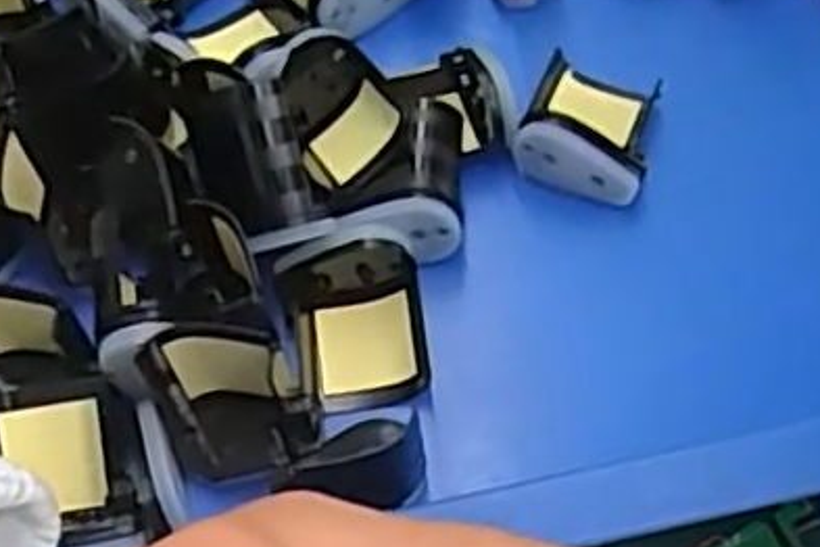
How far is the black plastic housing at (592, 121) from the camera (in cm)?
35.0
